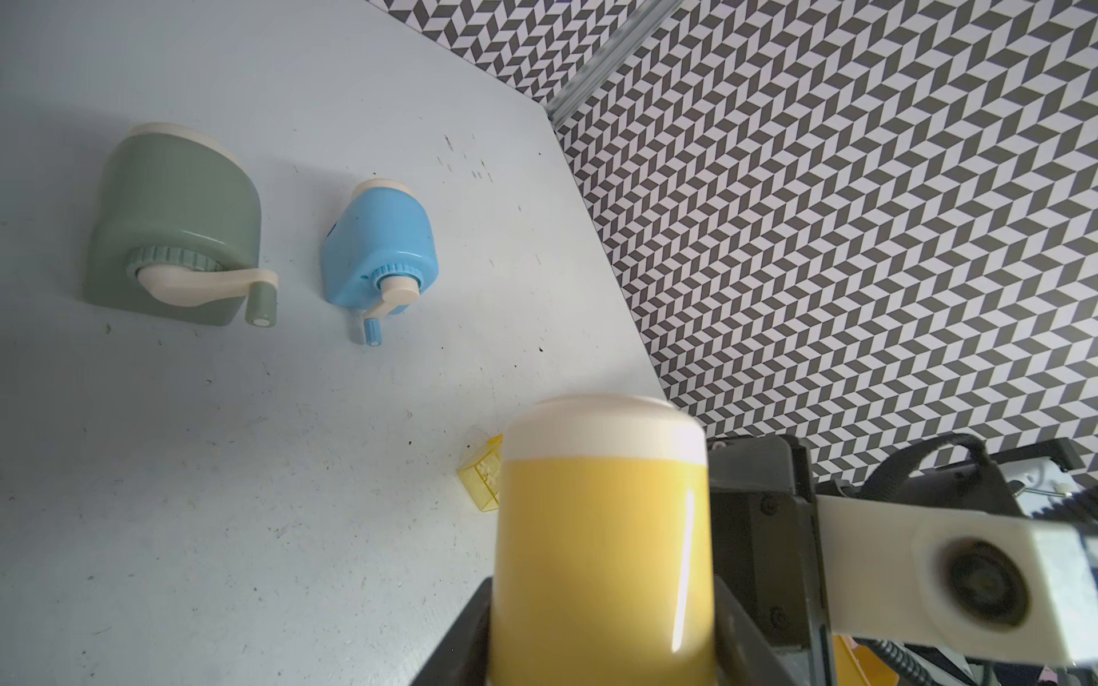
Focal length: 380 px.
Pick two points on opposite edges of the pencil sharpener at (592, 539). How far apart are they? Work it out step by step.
Physical size ≈ 4.5 cm
Endpoints: (497, 539), (711, 539)
Apparent size = 711 − 497 = 214 px
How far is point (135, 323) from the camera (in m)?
0.223
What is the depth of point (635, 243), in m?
0.781
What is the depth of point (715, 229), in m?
0.699
